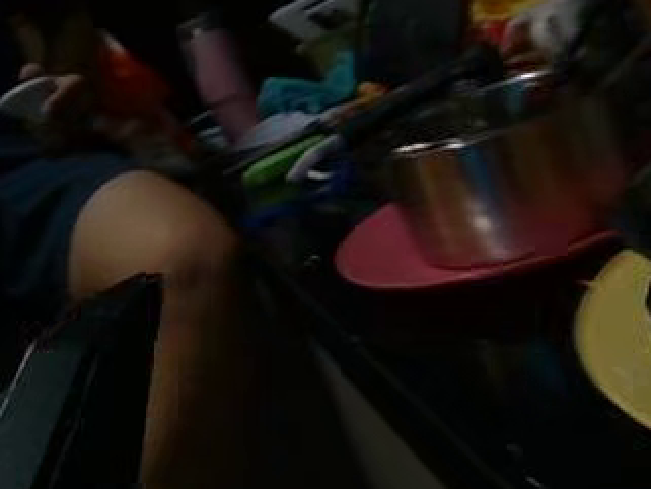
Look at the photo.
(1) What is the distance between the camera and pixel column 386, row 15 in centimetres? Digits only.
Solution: 94.4
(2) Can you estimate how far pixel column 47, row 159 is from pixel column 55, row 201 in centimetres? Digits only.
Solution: 8.7
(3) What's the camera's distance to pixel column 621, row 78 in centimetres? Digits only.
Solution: 42.8
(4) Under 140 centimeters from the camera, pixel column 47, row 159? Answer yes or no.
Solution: Yes
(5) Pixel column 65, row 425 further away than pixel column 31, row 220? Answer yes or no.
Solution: No
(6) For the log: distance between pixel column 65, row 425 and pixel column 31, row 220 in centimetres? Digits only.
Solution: 84.1
